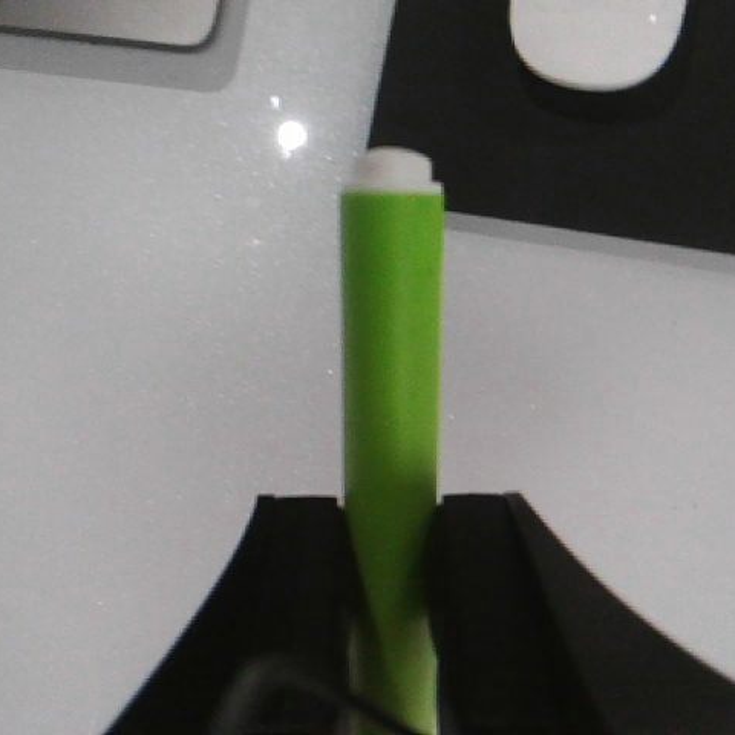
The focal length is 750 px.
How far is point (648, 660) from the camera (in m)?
0.076
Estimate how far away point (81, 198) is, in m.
0.278
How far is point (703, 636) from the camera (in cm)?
23.1
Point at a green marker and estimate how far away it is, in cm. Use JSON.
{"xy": [391, 202], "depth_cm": 9.6}
